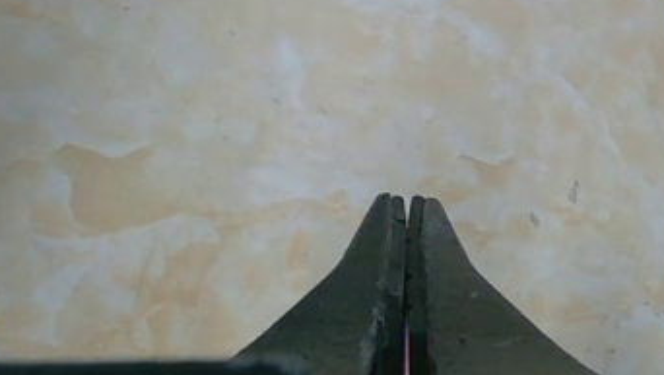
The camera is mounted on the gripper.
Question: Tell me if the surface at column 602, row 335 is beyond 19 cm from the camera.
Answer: Yes

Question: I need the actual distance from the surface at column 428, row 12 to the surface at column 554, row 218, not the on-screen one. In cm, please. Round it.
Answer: ~10 cm

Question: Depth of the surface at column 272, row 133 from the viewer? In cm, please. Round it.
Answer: It's roughly 30 cm from the lens.

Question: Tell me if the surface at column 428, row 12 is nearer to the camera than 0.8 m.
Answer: Yes

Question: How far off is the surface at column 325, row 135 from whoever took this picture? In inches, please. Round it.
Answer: I'd say 12 in.

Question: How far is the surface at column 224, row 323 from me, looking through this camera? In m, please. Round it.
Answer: The surface at column 224, row 323 sits about 0.29 m away.

